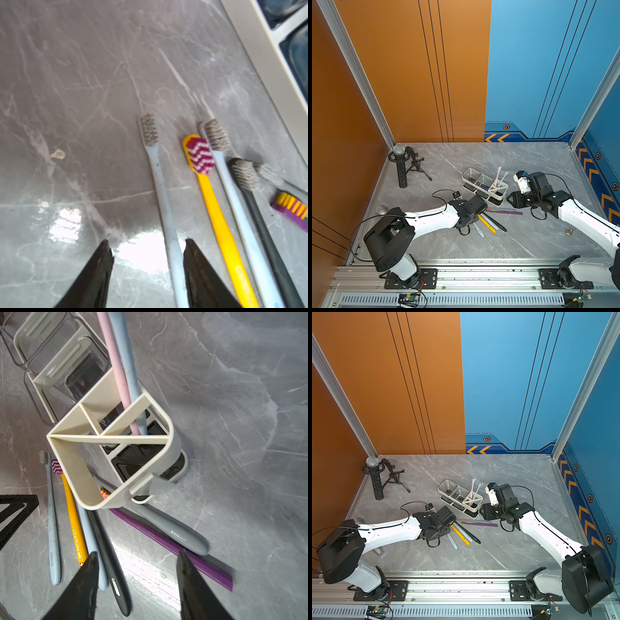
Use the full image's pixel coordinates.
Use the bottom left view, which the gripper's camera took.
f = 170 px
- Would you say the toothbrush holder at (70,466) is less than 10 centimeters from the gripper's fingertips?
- yes
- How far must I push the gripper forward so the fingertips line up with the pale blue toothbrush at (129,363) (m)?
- roughly 0.032 meters
